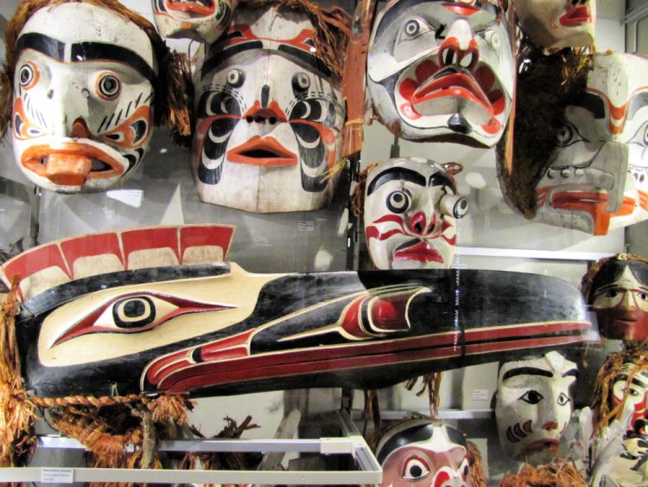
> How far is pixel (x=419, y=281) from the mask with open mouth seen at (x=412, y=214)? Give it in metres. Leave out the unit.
0.12
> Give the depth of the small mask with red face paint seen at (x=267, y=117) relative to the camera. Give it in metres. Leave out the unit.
1.50
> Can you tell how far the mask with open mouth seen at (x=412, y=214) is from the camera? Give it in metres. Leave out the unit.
1.48
